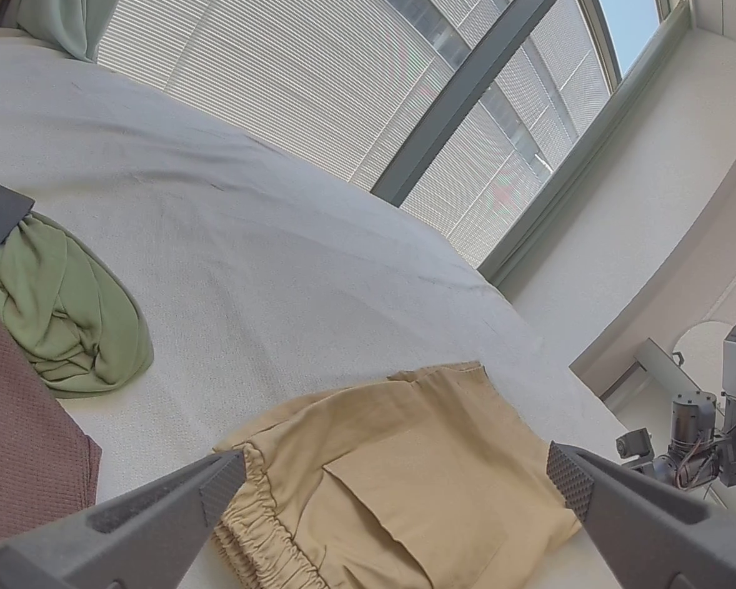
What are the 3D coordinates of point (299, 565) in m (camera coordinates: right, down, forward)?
(-0.035, 0.131, 0.128)

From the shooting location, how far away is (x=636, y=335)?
77.91 inches

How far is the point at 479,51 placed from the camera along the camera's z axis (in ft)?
4.036

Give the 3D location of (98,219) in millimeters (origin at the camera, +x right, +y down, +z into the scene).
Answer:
(-272, -74, 268)

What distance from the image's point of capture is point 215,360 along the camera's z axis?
0.249 m

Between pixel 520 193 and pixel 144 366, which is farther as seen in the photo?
pixel 520 193

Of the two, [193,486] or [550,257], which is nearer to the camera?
[193,486]

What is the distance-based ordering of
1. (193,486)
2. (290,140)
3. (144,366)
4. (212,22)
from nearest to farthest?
1. (193,486)
2. (144,366)
3. (212,22)
4. (290,140)

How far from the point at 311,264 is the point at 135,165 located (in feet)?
0.961

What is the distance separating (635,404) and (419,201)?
223.5cm

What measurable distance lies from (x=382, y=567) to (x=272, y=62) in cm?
131.5

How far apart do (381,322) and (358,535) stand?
0.329 metres

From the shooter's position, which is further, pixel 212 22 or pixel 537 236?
pixel 537 236

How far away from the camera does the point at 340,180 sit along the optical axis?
1.227 metres

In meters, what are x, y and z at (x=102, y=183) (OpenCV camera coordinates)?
(-0.310, -0.127, 0.306)

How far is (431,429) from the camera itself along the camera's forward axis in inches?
12.33

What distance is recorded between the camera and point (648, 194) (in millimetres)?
1523

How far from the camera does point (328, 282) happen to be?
18.66 inches

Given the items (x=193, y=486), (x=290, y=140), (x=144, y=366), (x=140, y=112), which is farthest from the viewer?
(x=290, y=140)

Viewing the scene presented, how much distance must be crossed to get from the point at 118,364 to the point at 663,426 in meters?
2.976

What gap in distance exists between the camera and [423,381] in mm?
356

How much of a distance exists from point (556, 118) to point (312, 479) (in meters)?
2.297

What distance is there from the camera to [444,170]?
5.230 ft
